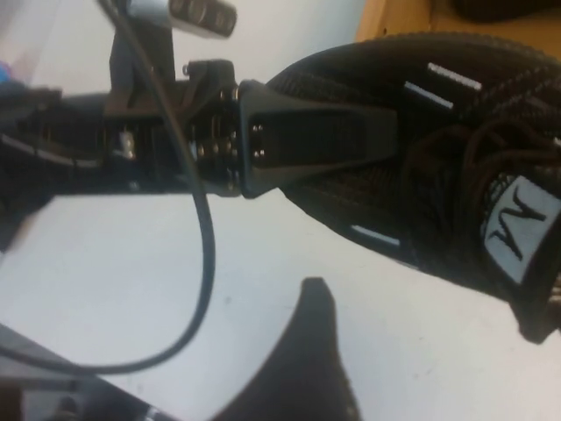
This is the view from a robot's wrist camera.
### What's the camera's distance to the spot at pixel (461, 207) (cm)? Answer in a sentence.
Along the camera's viewing axis, the spot at pixel (461, 207) is 19.8 cm out.

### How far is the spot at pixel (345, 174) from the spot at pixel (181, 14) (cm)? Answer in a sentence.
The estimated distance from the spot at pixel (181, 14) to the spot at pixel (345, 174) is 11.8 cm.

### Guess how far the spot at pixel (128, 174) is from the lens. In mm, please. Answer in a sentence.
Along the camera's viewing axis, the spot at pixel (128, 174) is 294 mm out.

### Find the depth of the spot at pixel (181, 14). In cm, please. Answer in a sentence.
The z-distance from the camera to the spot at pixel (181, 14) is 27.0 cm.

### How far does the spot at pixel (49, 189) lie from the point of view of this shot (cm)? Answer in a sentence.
The distance from the camera to the spot at pixel (49, 189) is 32.0 cm.

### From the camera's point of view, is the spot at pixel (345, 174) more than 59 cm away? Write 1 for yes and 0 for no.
0

